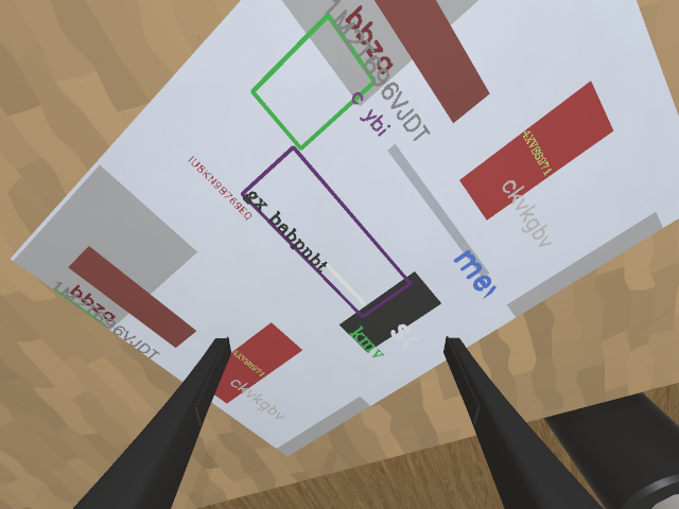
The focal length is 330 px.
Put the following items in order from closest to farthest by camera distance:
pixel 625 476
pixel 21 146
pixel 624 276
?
pixel 21 146
pixel 624 276
pixel 625 476

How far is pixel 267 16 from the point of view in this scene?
13.4 centimetres

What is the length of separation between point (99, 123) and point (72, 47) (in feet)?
0.10

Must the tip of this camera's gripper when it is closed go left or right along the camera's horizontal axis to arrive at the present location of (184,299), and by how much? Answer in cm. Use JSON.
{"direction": "left", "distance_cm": 8.7}

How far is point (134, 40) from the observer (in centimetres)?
13.7

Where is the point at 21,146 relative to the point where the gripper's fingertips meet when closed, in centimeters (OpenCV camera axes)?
(-14.5, -7.8, 4.6)

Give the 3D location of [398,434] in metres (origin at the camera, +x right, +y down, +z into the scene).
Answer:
(0.042, 0.128, 0.237)

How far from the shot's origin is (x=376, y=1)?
0.13 metres

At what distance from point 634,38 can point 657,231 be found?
98mm

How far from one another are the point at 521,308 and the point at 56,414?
30.4 cm

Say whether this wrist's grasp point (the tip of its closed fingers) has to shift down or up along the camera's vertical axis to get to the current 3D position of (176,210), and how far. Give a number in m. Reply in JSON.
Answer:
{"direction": "up", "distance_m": 0.051}

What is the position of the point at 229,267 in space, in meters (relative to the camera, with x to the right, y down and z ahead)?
(-0.059, 0.007, 0.180)

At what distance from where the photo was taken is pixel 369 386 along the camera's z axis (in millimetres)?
218

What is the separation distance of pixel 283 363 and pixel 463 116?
6.65 inches

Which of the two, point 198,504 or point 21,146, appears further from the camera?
point 198,504

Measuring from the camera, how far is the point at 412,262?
18.1 centimetres

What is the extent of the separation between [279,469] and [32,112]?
26.2 centimetres

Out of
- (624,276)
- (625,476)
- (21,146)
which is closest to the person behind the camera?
(21,146)

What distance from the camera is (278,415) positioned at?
226 mm

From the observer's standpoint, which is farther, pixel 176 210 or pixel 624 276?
pixel 624 276

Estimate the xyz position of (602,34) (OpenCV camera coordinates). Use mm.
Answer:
(110, -92, 140)

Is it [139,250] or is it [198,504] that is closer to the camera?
[139,250]

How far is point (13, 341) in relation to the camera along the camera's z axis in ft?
0.64

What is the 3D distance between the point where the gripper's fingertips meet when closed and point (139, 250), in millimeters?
128

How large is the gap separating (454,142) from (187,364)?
197mm

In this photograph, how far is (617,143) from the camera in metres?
0.16

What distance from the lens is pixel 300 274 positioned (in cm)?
18.2
